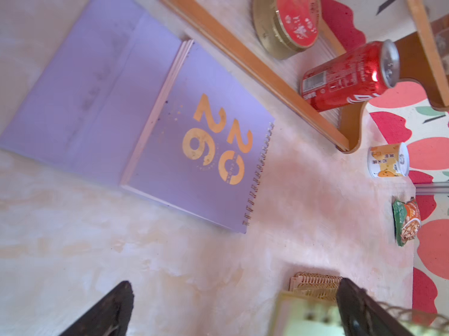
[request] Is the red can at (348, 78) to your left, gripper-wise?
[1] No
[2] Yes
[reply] [1] No
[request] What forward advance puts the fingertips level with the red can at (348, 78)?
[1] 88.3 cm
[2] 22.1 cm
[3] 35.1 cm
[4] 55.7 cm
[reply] [2] 22.1 cm
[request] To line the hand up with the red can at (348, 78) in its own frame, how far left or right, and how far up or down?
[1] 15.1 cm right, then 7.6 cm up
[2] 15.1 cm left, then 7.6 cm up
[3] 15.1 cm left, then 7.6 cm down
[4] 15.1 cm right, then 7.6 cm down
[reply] [1] 15.1 cm right, then 7.6 cm up
